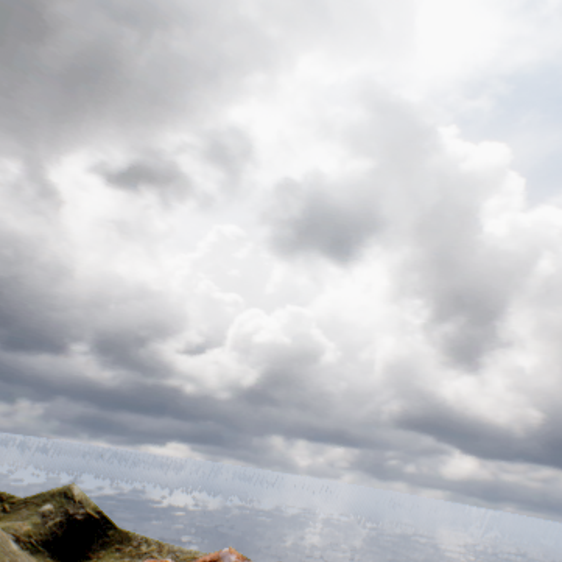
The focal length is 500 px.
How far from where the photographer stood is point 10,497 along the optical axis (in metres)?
43.0

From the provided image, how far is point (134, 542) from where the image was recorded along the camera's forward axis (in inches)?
1560

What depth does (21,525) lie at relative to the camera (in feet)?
121

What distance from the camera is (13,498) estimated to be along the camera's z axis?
141ft

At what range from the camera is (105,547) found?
127 feet

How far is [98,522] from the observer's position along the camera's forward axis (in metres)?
40.6
